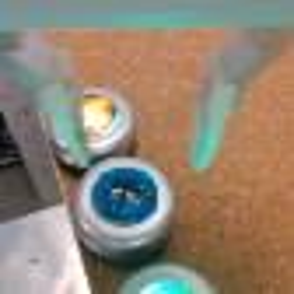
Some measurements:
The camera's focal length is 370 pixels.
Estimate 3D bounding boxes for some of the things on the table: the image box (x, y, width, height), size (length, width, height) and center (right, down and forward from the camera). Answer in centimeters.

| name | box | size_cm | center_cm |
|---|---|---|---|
| round silver push light | [74, 158, 101, 104] | [6.5, 6.5, 4.5] | [-1.6, 4.5, 25.6] |

